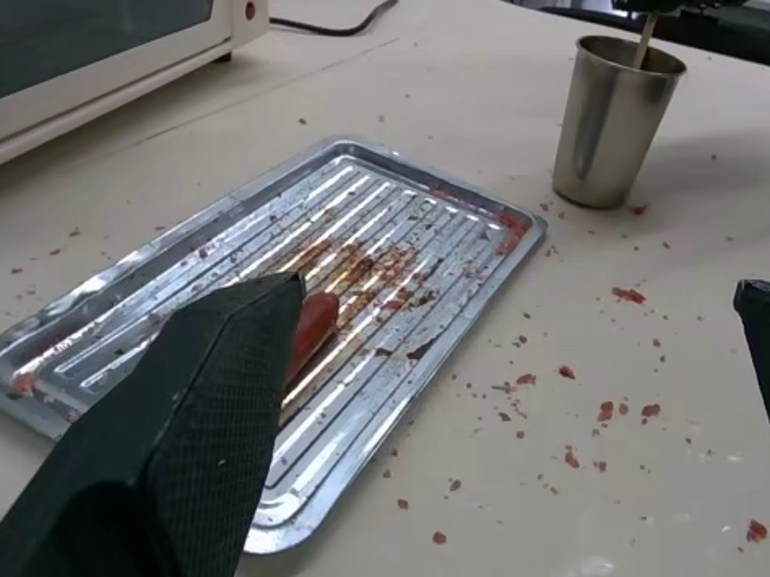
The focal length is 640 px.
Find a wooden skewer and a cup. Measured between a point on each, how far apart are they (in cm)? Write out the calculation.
Wooden skewer: at (645, 38), depth ≈ 35.8 cm
Cup: at (616, 101), depth ≈ 34.7 cm
Offset in the image plane ≈ 4.3 cm
Depth offset = 35.8 − 34.7 = 1.1 cm
Distance = √(offset in the image plane² + depth offset²) = √(4.3² + 1.1²) = 4.4 cm
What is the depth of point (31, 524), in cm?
5.4
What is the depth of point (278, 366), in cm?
9.1
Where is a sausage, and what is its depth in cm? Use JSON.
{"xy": [320, 309], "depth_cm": 25.6}
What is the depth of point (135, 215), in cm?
31.5
